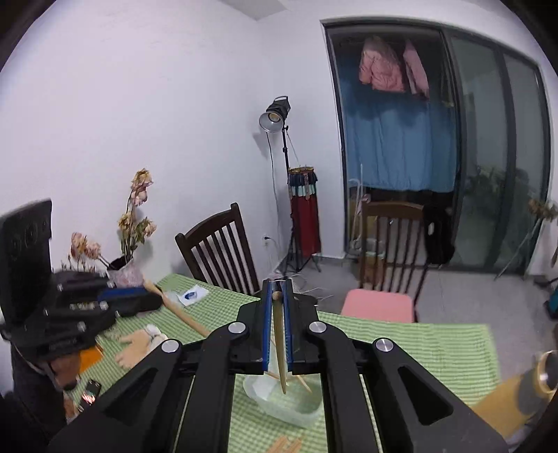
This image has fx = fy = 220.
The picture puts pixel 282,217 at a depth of 192.6 cm.
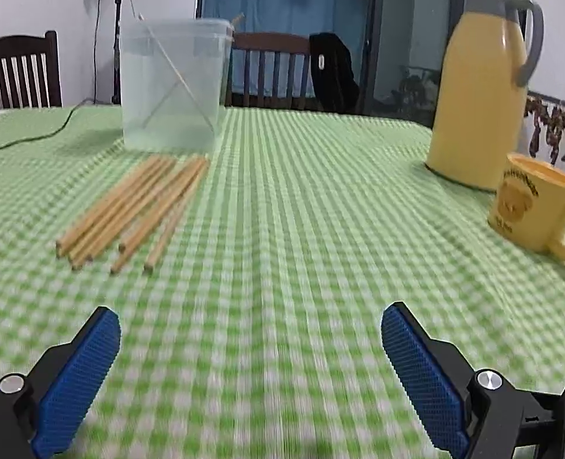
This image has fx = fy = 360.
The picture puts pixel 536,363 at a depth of 16.5 cm.
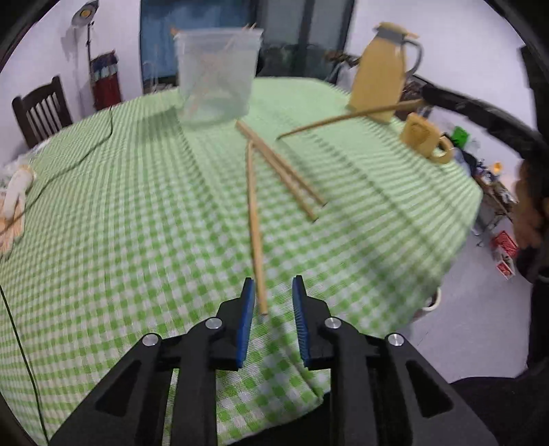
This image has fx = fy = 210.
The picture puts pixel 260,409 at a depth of 9.9 cm.
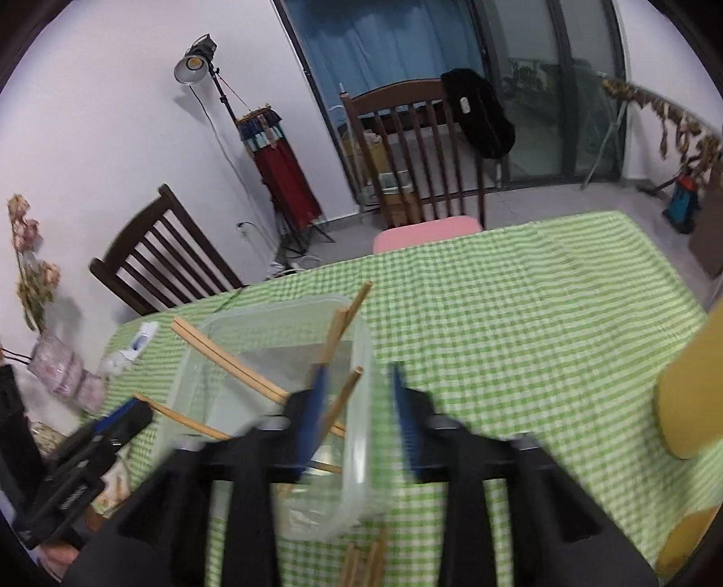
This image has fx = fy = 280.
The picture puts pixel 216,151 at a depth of 127.7 cm.
